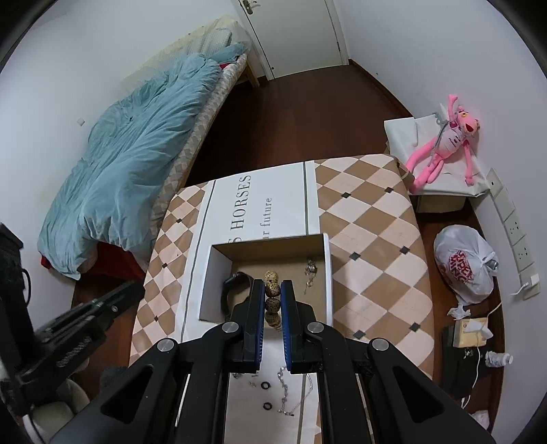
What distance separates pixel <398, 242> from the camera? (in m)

around 0.292 m

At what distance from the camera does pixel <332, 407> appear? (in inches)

around 1.6 in

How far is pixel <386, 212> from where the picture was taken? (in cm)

around 32.4 cm

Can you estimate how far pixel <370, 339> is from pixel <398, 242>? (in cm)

around 15.5 cm

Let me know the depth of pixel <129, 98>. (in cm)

around 137.6 cm

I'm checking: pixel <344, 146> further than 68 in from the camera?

no

